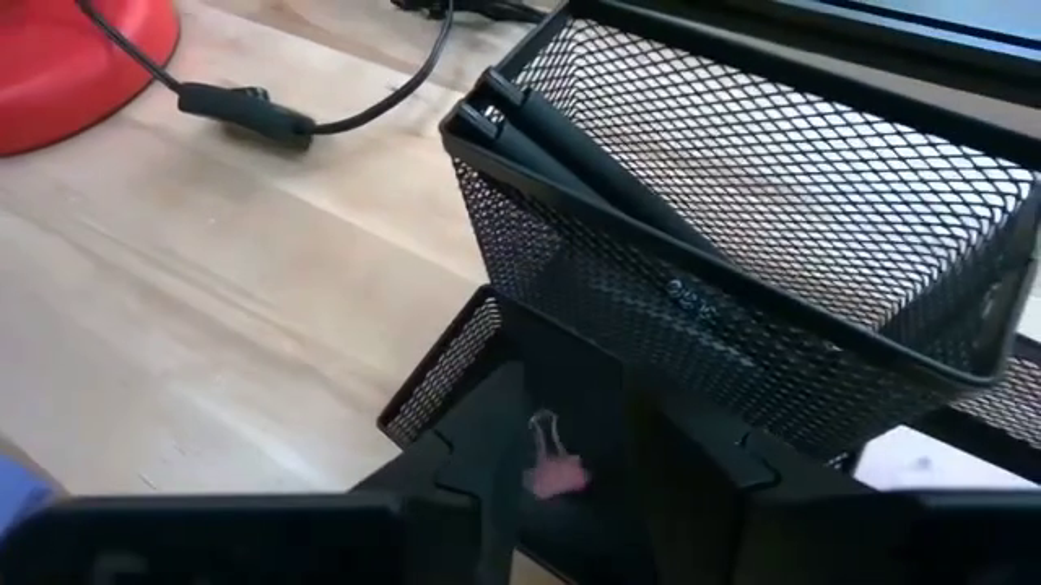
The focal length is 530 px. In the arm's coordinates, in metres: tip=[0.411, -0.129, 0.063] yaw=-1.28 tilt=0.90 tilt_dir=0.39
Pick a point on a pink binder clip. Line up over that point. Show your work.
Pink binder clip: pixel (553, 455)
Spot straight below the gripper: (592, 459)
Error right in the picture ~ -0.012 m
Error up in the picture ~ 0.002 m
Picture right, in the arm's axes = (cos(yaw), sin(yaw)) = (cos(-1.28), sin(-1.28)) = (0.287, -0.958)
Picture up, in the arm's axes = (-sin(yaw), cos(yaw)) = (0.958, 0.287)
Move = error right * picture right + error up * picture up = -0.012 * (0.287, -0.958) + 0.002 * (0.958, 0.287) = (-0.002, 0.012) m
Goal = tip + move = (0.411, -0.129) + (-0.002, 0.012) = (0.409, -0.117) m
Length of the move = sqrt((-0.002)**2 + 0.012**2) = 0.012 m
Already lined up (within 0.02 m)? 0.012 < 0.02, so yes
